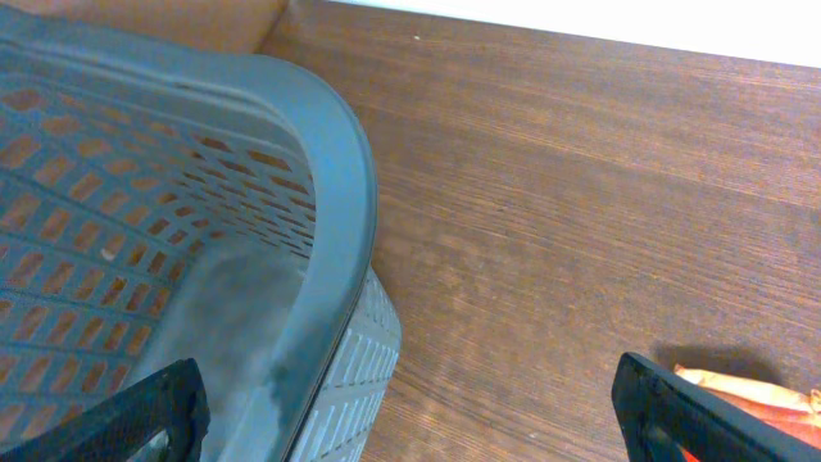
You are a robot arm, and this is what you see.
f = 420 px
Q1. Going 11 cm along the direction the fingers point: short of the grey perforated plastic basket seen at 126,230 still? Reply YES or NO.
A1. YES.

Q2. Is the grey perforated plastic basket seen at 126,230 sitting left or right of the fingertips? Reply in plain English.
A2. Horizontally, the grey perforated plastic basket seen at 126,230 is offset from the gripper to the left.

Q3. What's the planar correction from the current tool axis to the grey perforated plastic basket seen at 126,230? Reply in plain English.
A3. Aligning the claw with the grey perforated plastic basket seen at 126,230 in gripper coordinates takes 23.4 cm to the left and 7.5 cm down.

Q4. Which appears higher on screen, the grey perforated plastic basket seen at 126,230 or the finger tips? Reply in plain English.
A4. The grey perforated plastic basket seen at 126,230 is higher in the frame.

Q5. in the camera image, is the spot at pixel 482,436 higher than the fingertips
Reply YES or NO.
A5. NO.

